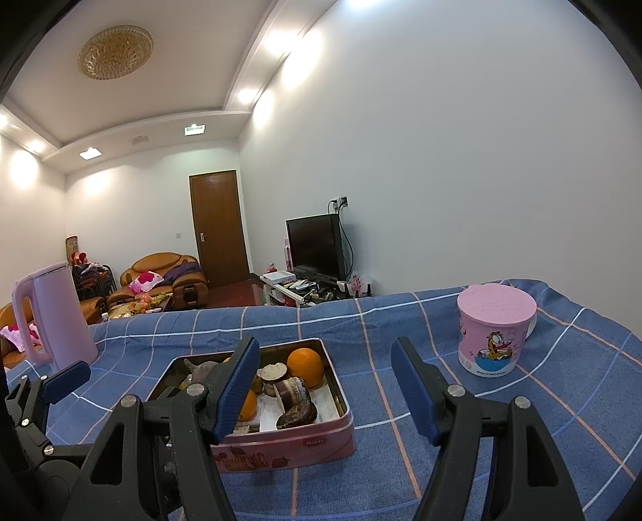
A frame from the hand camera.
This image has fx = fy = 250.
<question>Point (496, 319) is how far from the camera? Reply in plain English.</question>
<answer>20.6 cm.</answer>
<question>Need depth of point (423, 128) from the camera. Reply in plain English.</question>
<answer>About 97.8 cm from the camera.</answer>
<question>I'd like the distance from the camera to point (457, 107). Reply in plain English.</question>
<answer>Approximately 77.4 cm.</answer>
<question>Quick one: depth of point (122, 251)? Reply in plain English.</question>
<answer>I'd say 317.0 cm.</answer>
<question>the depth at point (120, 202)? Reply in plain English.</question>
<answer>Approximately 305.7 cm.</answer>
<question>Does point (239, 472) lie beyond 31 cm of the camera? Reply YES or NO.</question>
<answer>NO.</answer>
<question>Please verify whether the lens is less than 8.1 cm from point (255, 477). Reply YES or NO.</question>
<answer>NO.</answer>
